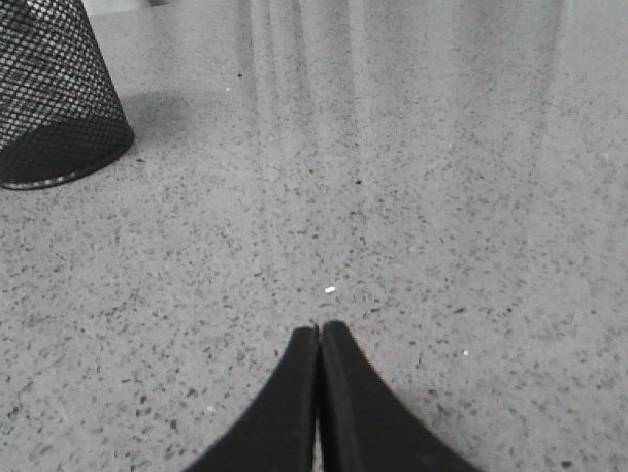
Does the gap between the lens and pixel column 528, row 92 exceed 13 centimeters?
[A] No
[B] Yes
B
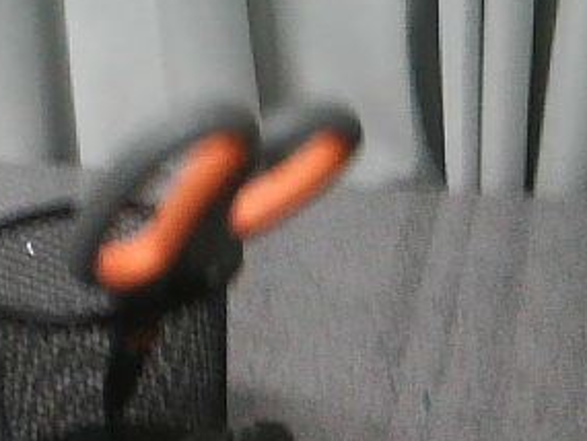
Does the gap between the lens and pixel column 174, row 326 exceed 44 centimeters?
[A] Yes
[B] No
B
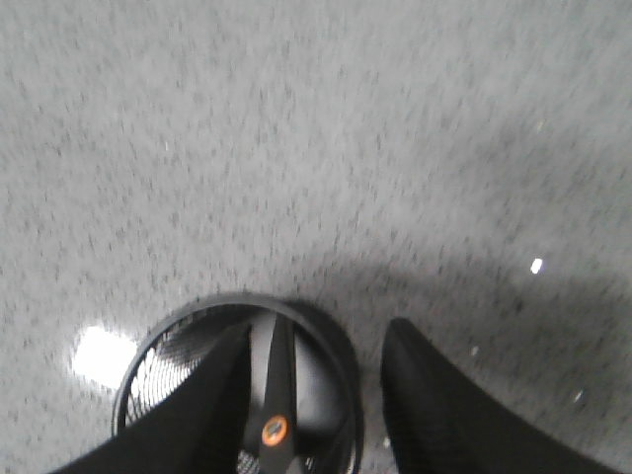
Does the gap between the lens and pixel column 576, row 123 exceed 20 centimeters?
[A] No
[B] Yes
B
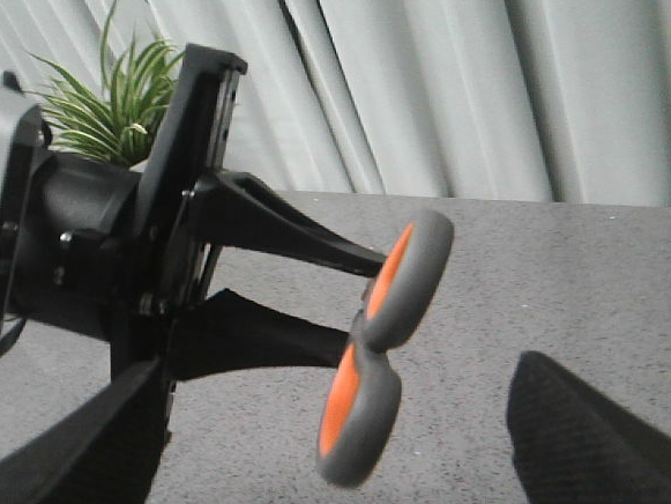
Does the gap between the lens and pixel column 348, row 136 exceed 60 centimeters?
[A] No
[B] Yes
B
